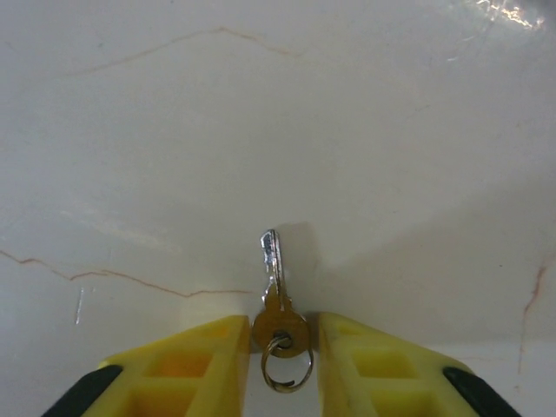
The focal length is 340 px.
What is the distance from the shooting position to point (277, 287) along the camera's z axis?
0.089 m

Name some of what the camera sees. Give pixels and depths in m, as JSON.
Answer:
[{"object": "key", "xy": [271, 261], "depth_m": 0.089}, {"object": "bench", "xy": [391, 130], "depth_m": 0.083}]

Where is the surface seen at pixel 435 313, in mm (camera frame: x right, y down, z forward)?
(43, 28, 92)

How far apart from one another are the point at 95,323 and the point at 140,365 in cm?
3.7

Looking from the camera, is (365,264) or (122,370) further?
(365,264)

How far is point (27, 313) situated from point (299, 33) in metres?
0.102

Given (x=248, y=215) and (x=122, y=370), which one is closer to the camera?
(x=122, y=370)

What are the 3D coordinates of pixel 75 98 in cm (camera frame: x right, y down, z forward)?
(-4.9, -2.7, 8.2)

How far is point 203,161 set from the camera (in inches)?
3.34

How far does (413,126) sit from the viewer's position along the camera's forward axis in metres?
0.083

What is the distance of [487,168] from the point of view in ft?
0.279

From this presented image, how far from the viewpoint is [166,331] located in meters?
0.093

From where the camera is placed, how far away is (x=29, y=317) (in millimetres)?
92

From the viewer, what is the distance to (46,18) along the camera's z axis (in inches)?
3.11

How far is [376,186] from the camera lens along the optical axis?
3.38 inches

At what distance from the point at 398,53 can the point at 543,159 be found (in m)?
0.045

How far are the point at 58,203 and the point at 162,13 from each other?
5.4cm

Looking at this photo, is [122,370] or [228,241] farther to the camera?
[228,241]
